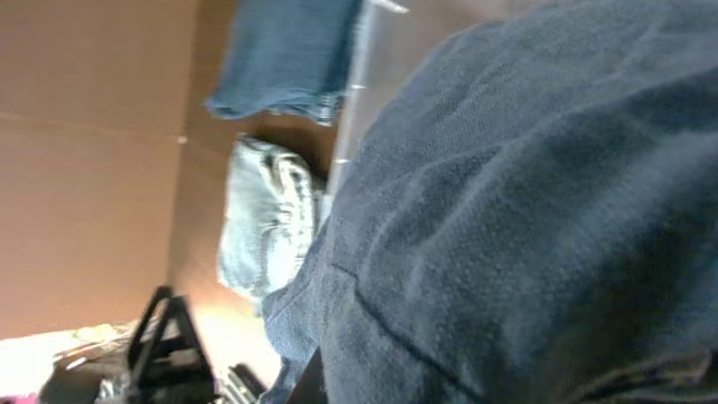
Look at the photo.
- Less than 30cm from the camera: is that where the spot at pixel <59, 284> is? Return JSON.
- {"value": false}
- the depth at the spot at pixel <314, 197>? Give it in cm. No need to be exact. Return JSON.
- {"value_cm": 46}
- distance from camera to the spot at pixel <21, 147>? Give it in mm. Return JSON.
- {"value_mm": 667}
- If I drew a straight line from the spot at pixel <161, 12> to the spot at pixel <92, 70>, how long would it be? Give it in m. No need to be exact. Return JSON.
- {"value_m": 0.17}
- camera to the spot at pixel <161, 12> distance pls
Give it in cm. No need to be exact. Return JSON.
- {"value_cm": 76}
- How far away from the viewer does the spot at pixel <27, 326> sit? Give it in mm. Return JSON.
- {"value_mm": 744}
